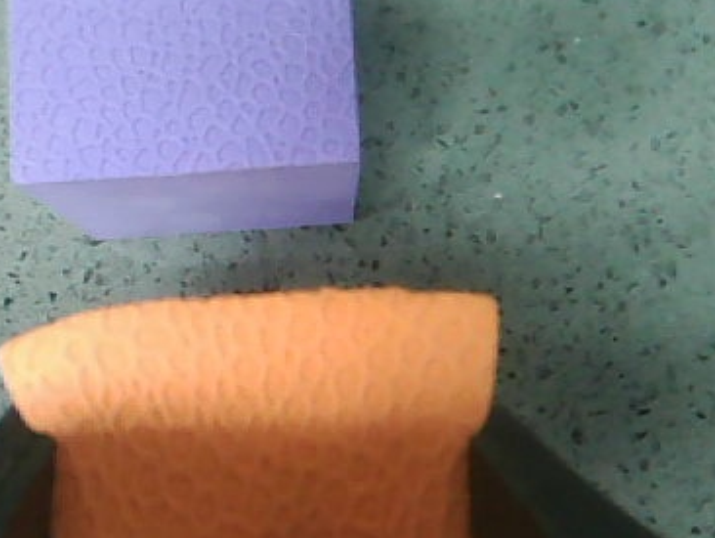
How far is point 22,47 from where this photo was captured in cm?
16.2

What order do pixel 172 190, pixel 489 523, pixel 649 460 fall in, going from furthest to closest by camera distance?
pixel 649 460 > pixel 172 190 > pixel 489 523

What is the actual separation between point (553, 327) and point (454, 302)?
113 millimetres

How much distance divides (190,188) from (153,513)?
3.21 inches

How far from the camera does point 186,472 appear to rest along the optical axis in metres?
0.10

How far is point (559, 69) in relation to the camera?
0.735ft

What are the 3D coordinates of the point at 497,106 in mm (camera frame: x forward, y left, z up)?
(223, -32, 37)

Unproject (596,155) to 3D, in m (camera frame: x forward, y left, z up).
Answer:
(0.221, -0.053, 0.025)

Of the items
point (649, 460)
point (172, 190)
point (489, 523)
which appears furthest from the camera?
point (649, 460)

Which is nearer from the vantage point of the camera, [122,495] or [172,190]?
[122,495]

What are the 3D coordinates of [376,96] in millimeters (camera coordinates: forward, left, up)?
(223, -4, 40)

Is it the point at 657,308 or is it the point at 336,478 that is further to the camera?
the point at 657,308

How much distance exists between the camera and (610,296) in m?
0.22

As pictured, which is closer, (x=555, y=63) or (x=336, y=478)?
(x=336, y=478)

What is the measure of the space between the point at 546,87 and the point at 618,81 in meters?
0.02

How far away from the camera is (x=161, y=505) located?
10.2 cm

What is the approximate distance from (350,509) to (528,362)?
117mm

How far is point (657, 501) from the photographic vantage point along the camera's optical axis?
212 mm

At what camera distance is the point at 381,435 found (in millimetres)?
106

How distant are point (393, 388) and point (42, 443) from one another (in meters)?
0.04

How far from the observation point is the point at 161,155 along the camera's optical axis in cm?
16.0

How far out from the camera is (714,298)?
0.22 meters
